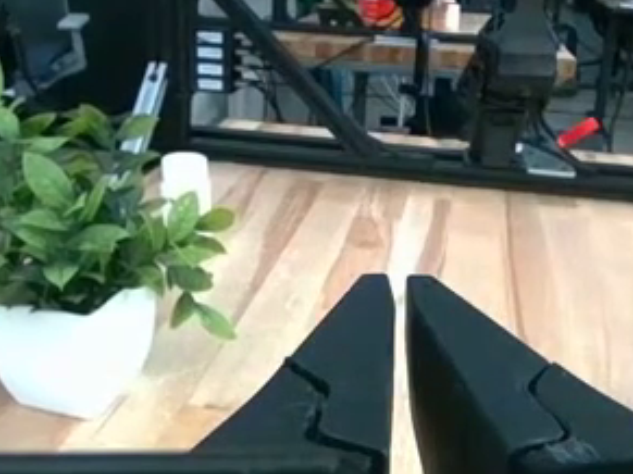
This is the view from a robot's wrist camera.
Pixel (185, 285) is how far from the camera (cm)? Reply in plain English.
37.3 centimeters from the camera.
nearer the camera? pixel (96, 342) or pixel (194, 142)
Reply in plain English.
Pixel (96, 342) sits closer.
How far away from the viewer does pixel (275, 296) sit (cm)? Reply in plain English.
Depth: 51.5 centimeters.
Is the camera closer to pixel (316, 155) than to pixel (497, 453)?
No.
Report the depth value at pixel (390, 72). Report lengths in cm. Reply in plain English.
166.5 centimeters or so.
